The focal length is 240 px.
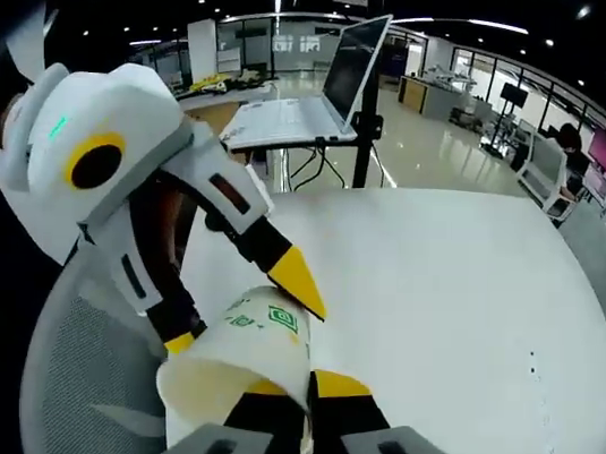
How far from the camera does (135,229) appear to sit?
0.382 ft

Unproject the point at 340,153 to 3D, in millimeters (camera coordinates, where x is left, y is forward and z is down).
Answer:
(-369, 2292, -746)

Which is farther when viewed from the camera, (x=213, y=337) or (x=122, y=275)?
(x=122, y=275)

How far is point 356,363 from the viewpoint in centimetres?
26.7

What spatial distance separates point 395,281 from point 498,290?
0.242 m

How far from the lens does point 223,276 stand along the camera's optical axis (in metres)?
0.367

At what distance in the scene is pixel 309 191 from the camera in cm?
53.9

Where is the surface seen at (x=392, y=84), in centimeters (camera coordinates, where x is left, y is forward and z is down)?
(-204.8, 458.6, -343.0)

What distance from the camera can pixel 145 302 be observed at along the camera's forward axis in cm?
11.8

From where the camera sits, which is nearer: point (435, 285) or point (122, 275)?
point (122, 275)

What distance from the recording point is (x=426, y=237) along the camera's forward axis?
444 mm

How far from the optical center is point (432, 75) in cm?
339.2

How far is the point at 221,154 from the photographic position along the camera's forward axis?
119mm

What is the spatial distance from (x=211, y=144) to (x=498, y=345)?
473 mm

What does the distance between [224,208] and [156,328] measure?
0.293 ft

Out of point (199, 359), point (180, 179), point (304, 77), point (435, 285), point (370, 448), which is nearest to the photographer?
point (370, 448)

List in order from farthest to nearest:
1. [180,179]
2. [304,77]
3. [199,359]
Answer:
[304,77] → [180,179] → [199,359]

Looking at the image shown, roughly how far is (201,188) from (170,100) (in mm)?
49

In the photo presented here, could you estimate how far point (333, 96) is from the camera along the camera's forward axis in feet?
1.606

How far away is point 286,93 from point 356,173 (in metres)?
3.986

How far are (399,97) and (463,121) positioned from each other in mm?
1394

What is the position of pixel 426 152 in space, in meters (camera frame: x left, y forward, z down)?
(-1.480, 2.515, -0.948)

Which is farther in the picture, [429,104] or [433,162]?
[429,104]
